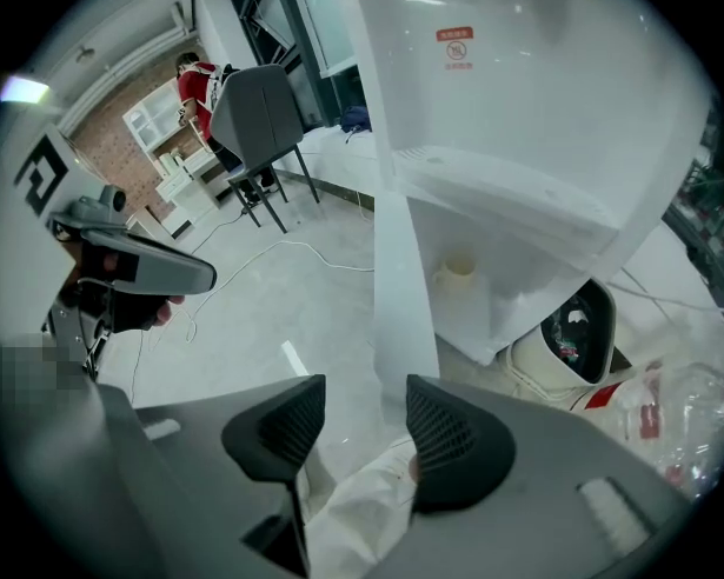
farther from camera (pixel (486, 374) vs the floor near (283, 292)) ... The floor near (283, 292)
farther from camera (pixel (291, 155) vs pixel (364, 281)) ... Pixel (291, 155)
farther from camera (pixel (363, 340) vs pixel (446, 374)) ... Pixel (363, 340)
measured distance the floor near (283, 292) to pixel (363, 340) ... 429 millimeters
pixel (318, 258) camera distance ... 804 millimeters
distance between pixel (486, 374) and pixel (364, 281) ... 502 millimeters
pixel (446, 374) / pixel (336, 164) distance ... 1074 millimeters
